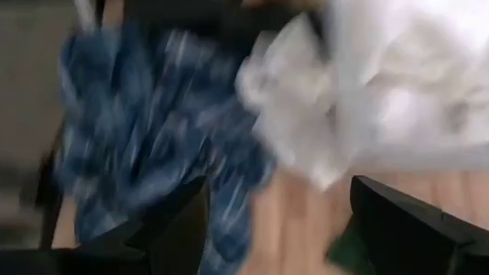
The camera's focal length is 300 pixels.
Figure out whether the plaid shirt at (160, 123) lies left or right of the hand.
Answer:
left
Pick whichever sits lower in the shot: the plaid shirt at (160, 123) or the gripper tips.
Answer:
the gripper tips
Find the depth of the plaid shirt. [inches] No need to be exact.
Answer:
15
